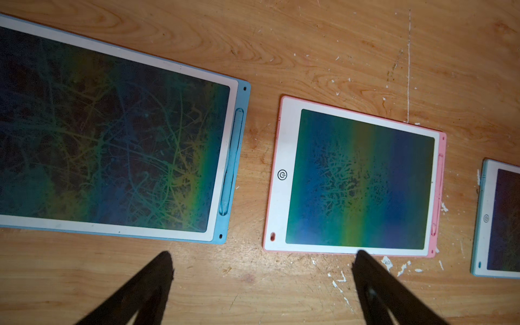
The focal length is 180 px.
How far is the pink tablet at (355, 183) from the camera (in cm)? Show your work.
True span ≈ 18.9 cm
Edges: (350, 253), (361, 113)
Span in the image = √((361 - 350)² + (253 - 113)²) = 140 px
Depth = focal length × true span / span in the image = 180 × 18.9 / 140 = 24.3 cm
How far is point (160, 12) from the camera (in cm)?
20.9
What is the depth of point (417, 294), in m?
0.288
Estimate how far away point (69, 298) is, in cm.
19.2
